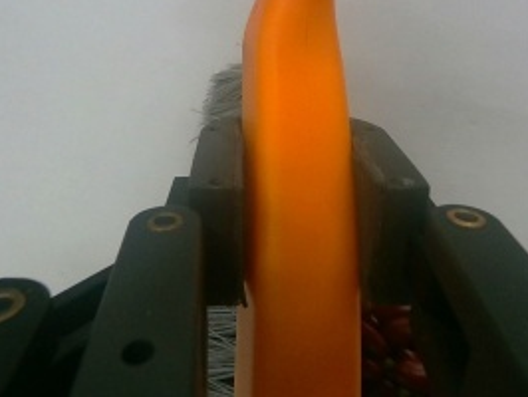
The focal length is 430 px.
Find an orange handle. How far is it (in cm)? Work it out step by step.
Location: (298, 167)
Edges: (245, 158), (352, 158)
Size in pixels = 352 − 245 = 107 px
Physical size ≈ 2.3 cm
Depth = focal length × physical size ÷ size in pixels = 430 × 2.3 ÷ 107 = 9.2 cm
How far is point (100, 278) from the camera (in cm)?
7.3
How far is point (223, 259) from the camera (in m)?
0.079
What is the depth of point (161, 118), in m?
0.168
